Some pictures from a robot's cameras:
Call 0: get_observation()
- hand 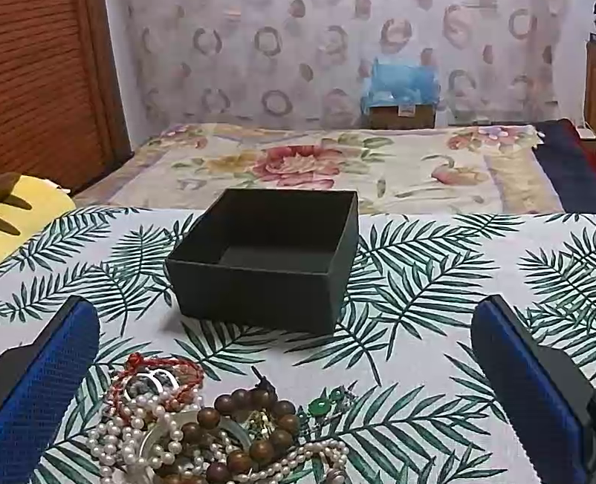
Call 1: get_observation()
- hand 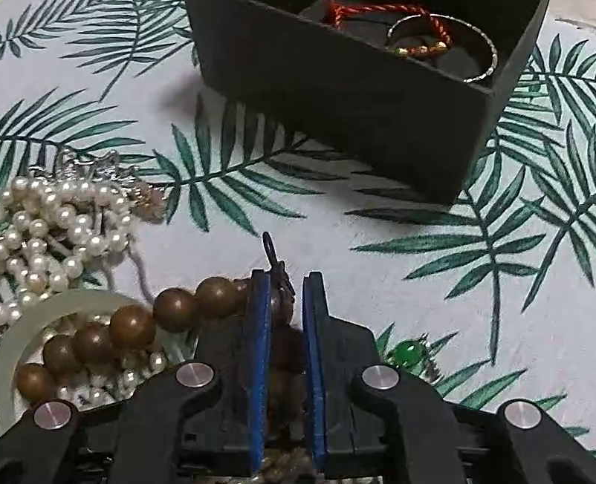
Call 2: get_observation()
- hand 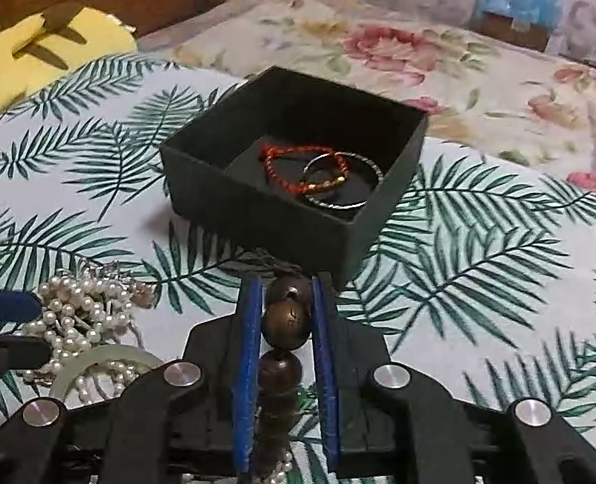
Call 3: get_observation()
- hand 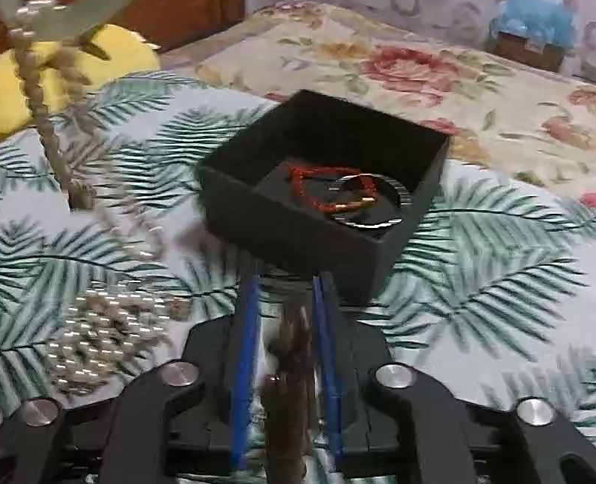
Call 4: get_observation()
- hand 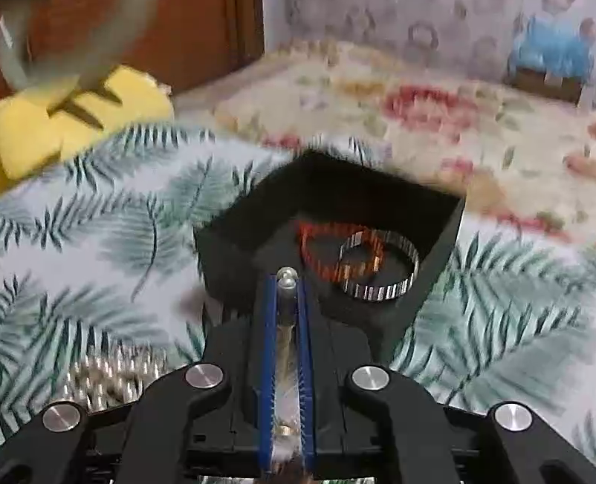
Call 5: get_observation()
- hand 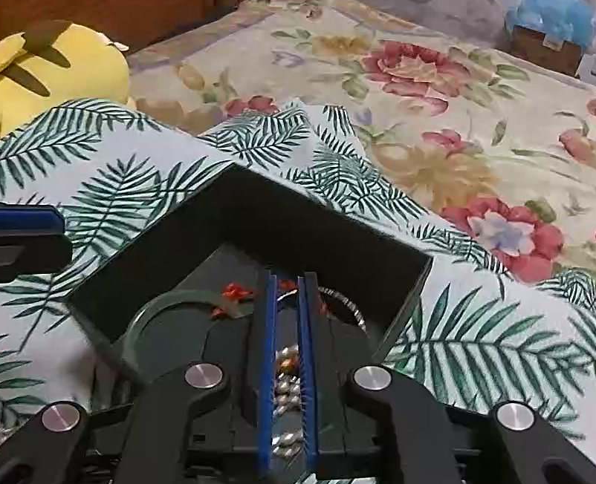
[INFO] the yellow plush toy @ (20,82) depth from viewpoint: 2 ft
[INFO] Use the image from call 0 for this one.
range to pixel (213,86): 7 ft
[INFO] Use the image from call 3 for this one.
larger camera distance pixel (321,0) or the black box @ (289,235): pixel (321,0)
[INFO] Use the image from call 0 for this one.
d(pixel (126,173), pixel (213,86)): 4 ft
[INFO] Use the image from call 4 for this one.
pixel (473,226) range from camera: 1 ft
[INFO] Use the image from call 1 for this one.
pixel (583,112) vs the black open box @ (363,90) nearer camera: the black open box @ (363,90)
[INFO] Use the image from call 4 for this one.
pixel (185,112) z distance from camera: 3 ft
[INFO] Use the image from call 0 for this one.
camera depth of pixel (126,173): 4 ft
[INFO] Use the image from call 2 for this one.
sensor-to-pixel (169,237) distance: 1 ft
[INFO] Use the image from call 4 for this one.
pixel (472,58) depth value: 6 ft
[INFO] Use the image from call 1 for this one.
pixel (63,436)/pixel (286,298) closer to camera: pixel (63,436)
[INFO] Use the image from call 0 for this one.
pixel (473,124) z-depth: 7 ft
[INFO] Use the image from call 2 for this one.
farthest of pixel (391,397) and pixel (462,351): pixel (462,351)
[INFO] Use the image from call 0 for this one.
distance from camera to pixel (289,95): 7 ft
